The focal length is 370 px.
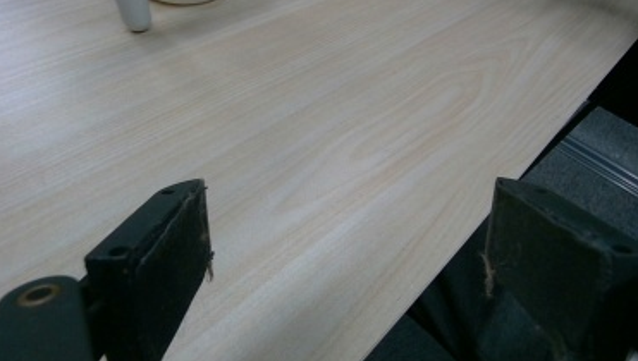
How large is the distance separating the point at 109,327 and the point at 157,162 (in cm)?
12.0

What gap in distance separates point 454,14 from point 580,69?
0.343 ft

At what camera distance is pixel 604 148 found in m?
1.07

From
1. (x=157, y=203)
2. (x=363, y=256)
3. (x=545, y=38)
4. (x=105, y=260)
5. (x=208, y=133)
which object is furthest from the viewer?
(x=545, y=38)

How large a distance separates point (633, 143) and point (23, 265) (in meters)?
1.43

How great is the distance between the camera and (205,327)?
0.437ft

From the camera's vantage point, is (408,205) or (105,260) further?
(408,205)

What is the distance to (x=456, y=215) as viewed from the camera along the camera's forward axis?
178 mm

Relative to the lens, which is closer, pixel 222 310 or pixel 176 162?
pixel 222 310

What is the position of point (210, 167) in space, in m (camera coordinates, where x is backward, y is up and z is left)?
(-0.176, 0.006, 0.051)

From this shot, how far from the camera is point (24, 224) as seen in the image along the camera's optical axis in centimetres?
14.7

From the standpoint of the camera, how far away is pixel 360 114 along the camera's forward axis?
21.3 cm

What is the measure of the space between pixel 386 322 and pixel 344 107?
0.12 meters

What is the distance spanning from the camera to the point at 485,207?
0.602ft

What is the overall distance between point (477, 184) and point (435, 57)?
11.2 centimetres

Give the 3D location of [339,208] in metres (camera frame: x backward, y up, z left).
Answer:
(-0.172, -0.013, -0.009)

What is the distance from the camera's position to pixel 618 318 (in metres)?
0.06

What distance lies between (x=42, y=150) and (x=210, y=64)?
0.325 feet

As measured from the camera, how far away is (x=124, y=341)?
0.07 meters

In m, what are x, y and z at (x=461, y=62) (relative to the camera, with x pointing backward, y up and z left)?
(-0.262, 0.084, -0.101)

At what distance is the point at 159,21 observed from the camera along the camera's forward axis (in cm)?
24.3

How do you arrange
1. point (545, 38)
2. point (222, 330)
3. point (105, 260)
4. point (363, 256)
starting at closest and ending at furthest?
point (105, 260)
point (222, 330)
point (363, 256)
point (545, 38)
